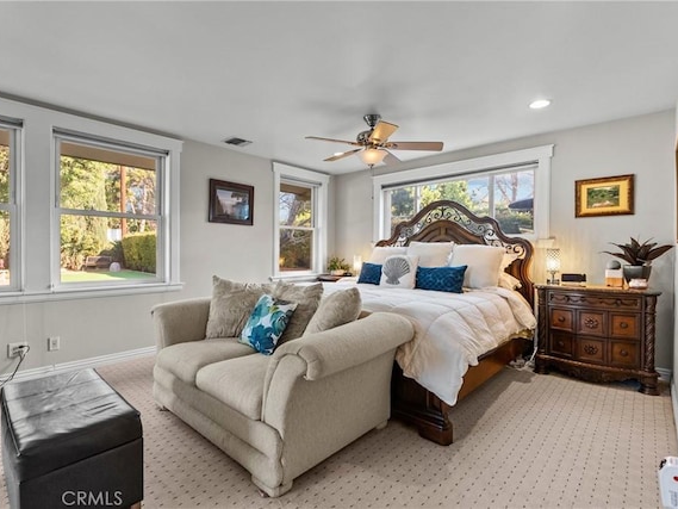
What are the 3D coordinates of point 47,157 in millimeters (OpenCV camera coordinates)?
(-2589, -854, 3156)

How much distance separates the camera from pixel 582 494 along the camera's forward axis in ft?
5.95

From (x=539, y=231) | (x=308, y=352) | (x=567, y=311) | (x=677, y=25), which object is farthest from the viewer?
(x=539, y=231)

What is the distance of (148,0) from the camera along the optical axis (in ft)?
6.04

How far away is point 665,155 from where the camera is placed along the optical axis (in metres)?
3.38

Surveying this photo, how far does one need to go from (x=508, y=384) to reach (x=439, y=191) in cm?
263

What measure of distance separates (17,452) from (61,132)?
3038 mm

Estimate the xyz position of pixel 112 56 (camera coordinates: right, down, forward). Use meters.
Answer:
(-1.49, -1.30, 2.36)

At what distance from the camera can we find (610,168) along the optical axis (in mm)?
3657

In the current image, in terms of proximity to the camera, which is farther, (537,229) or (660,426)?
(537,229)

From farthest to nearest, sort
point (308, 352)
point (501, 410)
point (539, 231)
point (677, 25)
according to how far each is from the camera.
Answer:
point (539, 231)
point (501, 410)
point (677, 25)
point (308, 352)

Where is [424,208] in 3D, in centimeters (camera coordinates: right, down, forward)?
(112, -61, 487)

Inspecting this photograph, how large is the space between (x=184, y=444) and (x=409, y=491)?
52.4 inches

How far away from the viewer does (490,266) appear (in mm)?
3739

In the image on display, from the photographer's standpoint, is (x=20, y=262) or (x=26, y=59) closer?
(x=26, y=59)

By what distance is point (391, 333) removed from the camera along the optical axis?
2.14m

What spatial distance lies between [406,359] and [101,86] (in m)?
3.05

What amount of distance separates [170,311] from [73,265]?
1.62 m

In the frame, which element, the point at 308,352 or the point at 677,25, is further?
the point at 677,25

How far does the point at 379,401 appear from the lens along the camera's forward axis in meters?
2.29

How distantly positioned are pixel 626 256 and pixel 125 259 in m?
4.82

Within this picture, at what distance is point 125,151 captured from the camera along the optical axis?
12.3 ft

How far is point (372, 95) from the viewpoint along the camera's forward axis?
3.00 meters
